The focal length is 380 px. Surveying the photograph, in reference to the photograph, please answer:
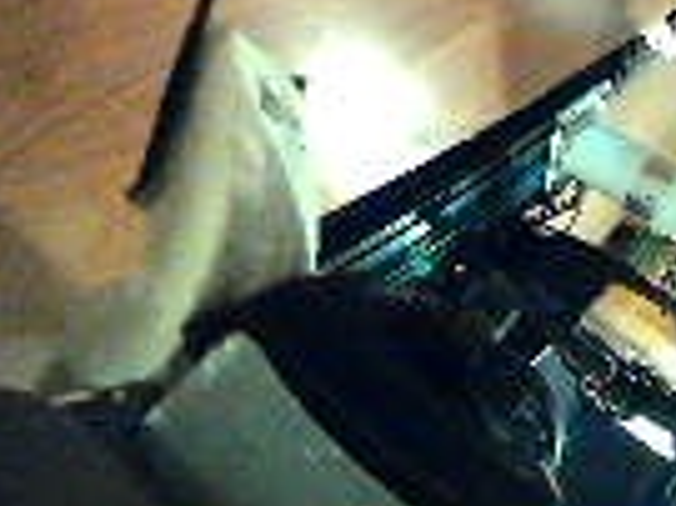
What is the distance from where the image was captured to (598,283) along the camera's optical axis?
469mm

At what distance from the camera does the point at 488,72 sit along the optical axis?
0.237 metres

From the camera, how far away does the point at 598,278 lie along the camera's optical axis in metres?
0.470

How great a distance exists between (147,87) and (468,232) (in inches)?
17.10

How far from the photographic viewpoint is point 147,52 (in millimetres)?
150

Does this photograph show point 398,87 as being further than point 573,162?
No

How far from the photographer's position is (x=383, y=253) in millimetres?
445

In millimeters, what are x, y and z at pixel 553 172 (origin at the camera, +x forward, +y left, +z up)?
(510, -314, 96)

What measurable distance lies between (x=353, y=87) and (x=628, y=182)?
0.412 meters

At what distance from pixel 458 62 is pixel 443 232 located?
0.282 meters

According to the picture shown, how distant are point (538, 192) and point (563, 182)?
4.9cm

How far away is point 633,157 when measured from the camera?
39.7 cm

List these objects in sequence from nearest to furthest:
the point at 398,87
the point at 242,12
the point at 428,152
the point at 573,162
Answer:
the point at 242,12 < the point at 398,87 < the point at 428,152 < the point at 573,162

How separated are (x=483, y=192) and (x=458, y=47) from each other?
27.5 cm

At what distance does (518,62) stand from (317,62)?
0.547ft

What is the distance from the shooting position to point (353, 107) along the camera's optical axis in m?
0.214

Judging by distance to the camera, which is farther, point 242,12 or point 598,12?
point 598,12

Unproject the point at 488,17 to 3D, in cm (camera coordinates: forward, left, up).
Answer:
(19.9, -9.3, 14.5)

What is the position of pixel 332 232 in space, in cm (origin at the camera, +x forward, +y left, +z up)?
(41.9, 0.5, 2.0)

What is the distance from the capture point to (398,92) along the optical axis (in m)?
0.218

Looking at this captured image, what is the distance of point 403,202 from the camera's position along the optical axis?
1.362 ft

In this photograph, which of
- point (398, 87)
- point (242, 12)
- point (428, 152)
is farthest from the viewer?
point (428, 152)

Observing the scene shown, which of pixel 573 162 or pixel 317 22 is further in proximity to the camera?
pixel 573 162
